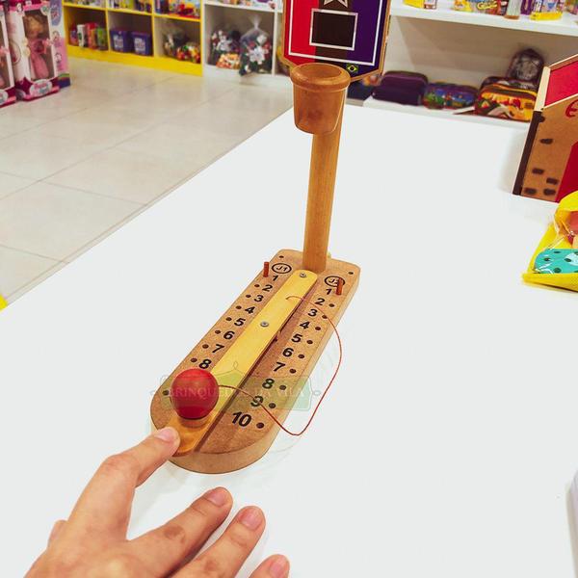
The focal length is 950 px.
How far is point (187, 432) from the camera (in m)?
0.769
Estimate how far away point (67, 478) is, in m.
0.763
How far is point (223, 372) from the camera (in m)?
0.798
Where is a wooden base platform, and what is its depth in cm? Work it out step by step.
Pixel: (265, 375)
Opposite edges: (186, 467), (332, 259)
Size in the image = √((332 − 186)² + (467 − 259)²) = 254 px
True size ≈ 22.0 cm
Depth = focal length × true size ÷ size in the image = 950 × 22.0 ÷ 254 = 82.3 cm
